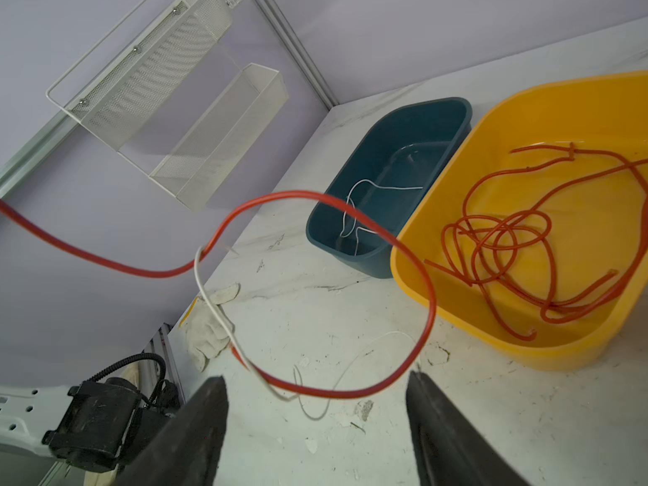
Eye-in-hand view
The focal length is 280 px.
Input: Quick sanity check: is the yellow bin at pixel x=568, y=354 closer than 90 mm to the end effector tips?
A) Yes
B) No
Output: B
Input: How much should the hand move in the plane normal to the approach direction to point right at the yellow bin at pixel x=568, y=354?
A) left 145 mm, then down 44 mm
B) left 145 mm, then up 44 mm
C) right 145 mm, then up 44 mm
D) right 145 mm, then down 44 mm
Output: D
